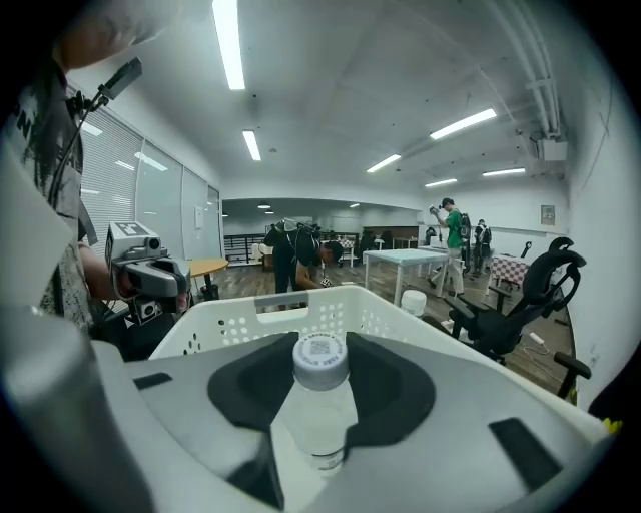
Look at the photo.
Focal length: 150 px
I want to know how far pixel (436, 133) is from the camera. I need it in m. 1.83
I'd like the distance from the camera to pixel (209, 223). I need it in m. 3.35
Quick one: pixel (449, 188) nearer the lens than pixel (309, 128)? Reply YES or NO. NO
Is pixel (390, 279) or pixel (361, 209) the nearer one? pixel (390, 279)
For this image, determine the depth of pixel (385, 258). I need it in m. 2.07
